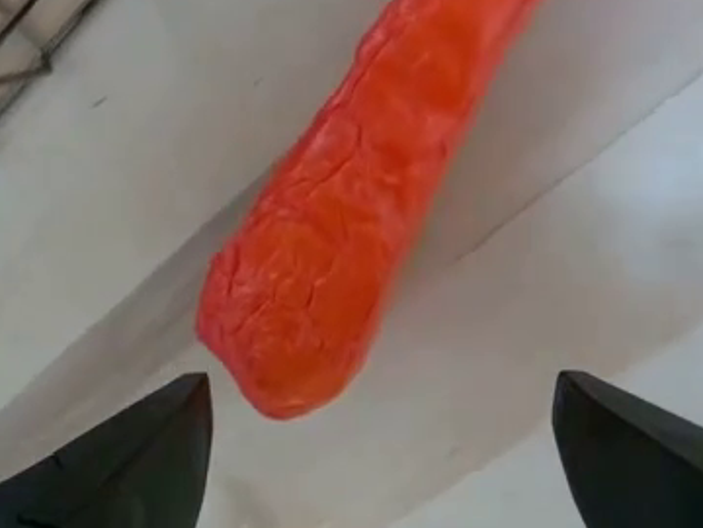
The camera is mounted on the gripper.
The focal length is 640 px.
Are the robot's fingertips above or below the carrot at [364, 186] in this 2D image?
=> Below.
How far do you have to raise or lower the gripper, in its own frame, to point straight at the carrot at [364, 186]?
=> Up: 1.3 in.
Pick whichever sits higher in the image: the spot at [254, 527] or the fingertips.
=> The fingertips.
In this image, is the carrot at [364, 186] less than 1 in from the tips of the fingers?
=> No.
